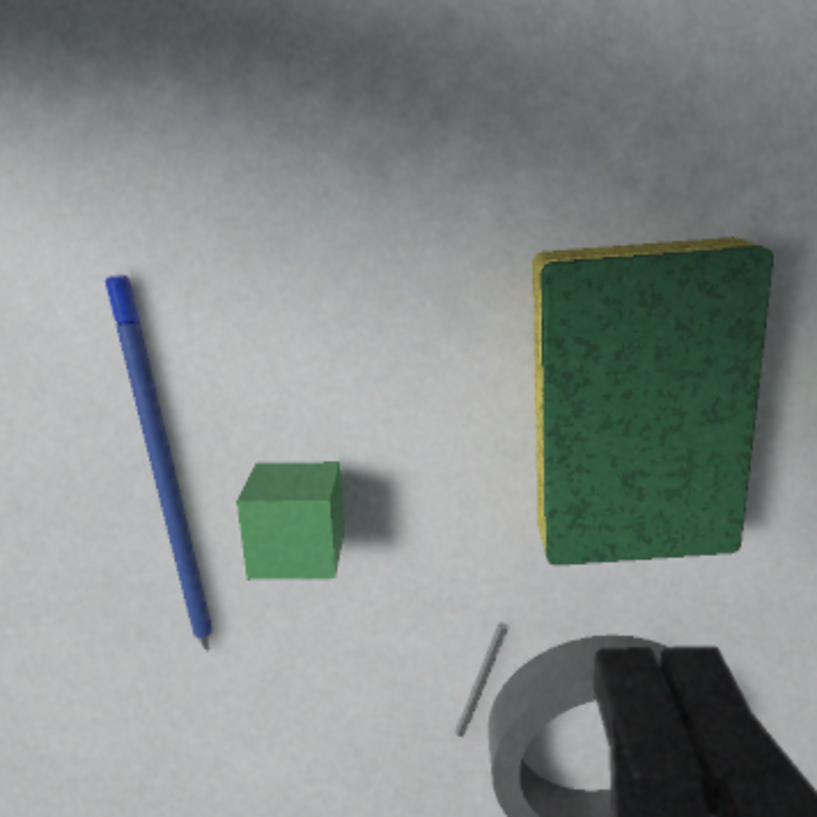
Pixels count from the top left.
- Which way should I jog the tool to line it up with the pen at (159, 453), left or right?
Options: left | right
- left
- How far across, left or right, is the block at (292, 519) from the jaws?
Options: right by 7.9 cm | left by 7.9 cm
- left by 7.9 cm
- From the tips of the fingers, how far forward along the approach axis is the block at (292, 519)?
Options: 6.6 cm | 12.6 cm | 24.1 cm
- 12.6 cm
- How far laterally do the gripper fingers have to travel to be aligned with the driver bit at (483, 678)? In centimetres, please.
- Left by 1.3 cm
